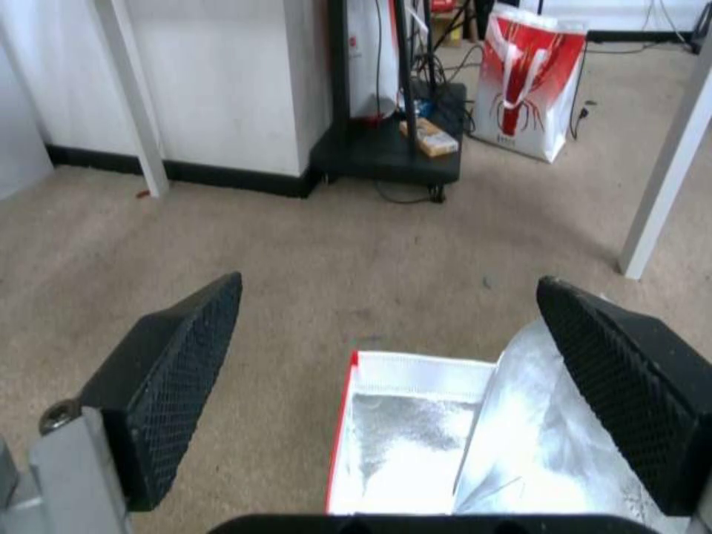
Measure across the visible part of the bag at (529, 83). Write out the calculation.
Actual size: about 28.6 cm
Endpoints: (480, 74), (574, 92)
Size in the image = sqrt((574 - 480)^2 + (92 - 74)^2) = 96 px
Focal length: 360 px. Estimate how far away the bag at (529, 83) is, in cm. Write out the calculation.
Distance from the camera = focal length * actual size / size in the image = 360 * 28.6 / 96 = 107.2 cm
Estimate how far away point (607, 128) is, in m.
1.34
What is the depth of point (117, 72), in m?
0.88
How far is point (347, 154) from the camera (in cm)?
101.4
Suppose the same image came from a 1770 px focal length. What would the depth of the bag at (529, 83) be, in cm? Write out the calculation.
Distance from the camera = focal length * actual size / size in the image = 1770 * 28.6 / 96 = 527.3 cm
